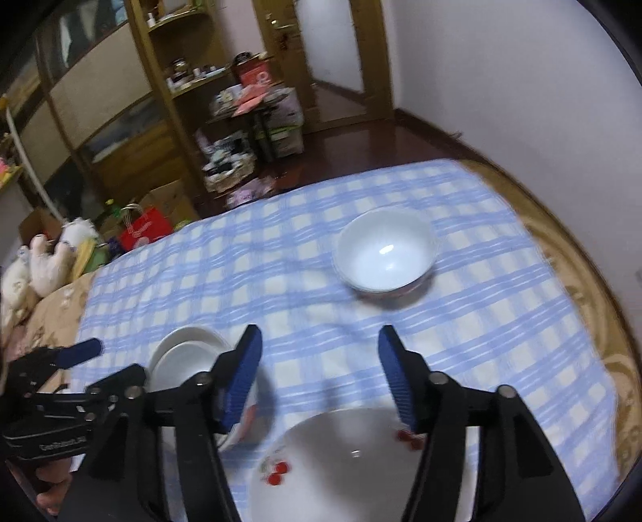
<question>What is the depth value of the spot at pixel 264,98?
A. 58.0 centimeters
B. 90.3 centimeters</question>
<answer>B. 90.3 centimeters</answer>
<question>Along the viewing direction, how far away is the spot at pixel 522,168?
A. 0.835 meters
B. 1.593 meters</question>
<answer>A. 0.835 meters</answer>
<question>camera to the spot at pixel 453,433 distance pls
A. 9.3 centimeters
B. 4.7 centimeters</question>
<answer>B. 4.7 centimeters</answer>
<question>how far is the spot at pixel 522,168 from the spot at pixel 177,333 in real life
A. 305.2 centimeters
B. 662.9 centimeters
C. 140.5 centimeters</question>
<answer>C. 140.5 centimeters</answer>
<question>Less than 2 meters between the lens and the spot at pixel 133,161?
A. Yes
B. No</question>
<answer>A. Yes</answer>
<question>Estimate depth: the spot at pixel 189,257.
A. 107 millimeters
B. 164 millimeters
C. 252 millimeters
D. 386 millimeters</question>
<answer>D. 386 millimeters</answer>
